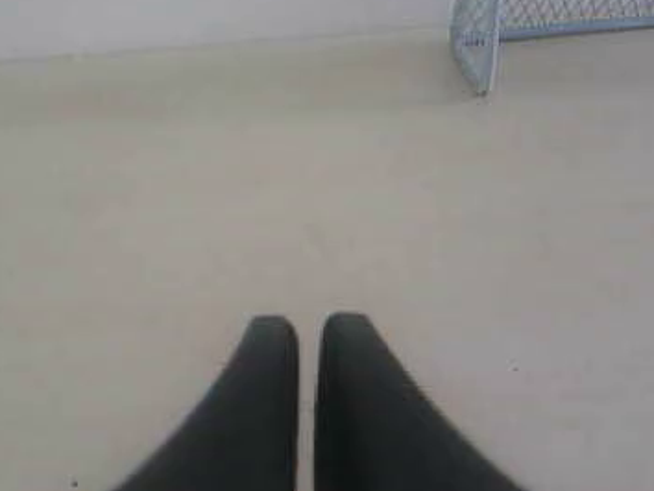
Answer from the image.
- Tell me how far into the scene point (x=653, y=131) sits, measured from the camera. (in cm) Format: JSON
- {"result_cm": 54.9}
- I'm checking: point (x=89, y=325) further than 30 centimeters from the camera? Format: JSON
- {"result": true}
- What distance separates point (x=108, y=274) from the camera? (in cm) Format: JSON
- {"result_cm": 46.4}
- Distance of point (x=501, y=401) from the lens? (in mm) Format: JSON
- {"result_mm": 380}
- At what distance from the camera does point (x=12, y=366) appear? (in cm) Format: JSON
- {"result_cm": 41.5}
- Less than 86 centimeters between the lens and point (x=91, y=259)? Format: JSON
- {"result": true}
